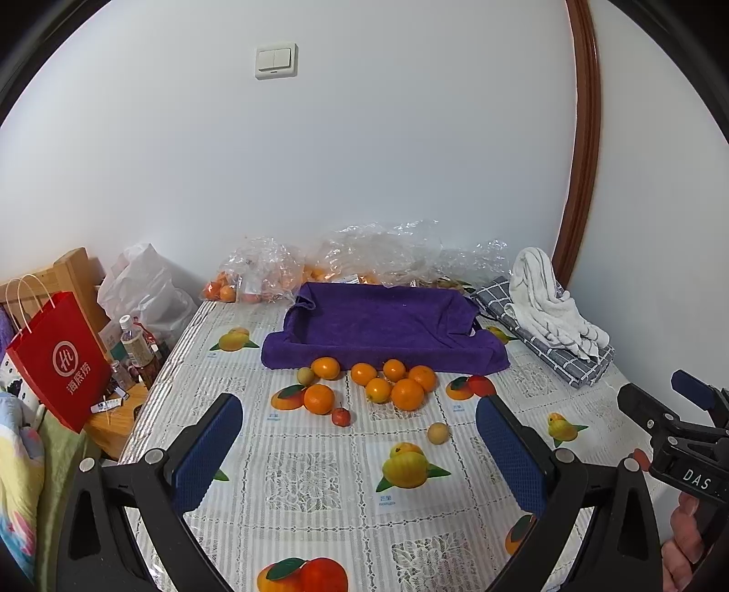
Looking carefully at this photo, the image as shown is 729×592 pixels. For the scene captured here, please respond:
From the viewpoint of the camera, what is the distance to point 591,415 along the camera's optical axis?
323mm

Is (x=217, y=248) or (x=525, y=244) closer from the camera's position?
(x=217, y=248)

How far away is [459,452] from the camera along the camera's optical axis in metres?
0.296

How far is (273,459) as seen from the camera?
27.7 centimetres

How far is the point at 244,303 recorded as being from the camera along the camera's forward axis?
54.7 centimetres

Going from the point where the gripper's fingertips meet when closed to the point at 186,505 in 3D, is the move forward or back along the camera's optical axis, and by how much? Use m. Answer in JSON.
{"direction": "back", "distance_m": 0.074}

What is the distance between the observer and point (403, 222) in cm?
58.2

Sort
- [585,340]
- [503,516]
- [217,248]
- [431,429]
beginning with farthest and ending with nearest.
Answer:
[217,248]
[585,340]
[431,429]
[503,516]

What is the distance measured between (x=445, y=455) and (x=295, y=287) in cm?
40.9

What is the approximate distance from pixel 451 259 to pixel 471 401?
1.048 feet

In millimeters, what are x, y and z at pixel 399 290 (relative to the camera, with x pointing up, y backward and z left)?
(52, -572, -80)

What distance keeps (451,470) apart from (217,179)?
70.0 centimetres

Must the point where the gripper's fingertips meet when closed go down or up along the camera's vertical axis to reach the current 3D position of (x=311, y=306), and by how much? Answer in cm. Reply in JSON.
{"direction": "up", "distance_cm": 5.3}

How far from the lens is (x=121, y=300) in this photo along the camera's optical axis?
1.490 ft

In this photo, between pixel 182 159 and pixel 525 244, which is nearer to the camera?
pixel 182 159

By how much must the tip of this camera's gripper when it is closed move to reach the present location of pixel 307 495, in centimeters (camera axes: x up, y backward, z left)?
(-15.1, -11.4, 5.4)

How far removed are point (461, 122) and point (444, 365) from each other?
53.0 centimetres

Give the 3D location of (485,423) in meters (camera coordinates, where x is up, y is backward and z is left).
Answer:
(-0.044, -0.102, -0.052)

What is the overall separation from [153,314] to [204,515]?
488mm

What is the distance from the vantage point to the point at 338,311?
1.772 feet

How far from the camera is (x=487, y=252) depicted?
58.5cm

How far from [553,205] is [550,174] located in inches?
3.63

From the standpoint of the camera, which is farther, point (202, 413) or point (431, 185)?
point (431, 185)

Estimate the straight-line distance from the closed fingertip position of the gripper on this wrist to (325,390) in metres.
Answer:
0.228

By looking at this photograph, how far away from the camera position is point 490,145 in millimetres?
524

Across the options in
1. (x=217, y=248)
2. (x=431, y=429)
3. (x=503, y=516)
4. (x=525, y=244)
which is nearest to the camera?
(x=503, y=516)

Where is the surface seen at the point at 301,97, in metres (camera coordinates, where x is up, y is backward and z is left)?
(0.457, -0.447, 0.124)
